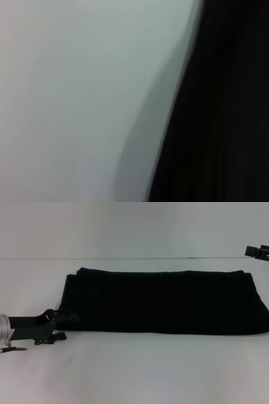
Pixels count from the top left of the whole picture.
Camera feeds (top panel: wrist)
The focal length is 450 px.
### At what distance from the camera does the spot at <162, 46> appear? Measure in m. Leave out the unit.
0.207

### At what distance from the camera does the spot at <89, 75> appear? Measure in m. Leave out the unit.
0.171

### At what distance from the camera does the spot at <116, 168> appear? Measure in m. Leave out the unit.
0.177

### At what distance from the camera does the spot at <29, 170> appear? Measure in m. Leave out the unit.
0.148

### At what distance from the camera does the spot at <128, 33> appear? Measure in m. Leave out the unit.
0.190

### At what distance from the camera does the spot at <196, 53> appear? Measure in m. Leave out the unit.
0.228

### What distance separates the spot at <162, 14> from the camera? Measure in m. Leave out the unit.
0.210

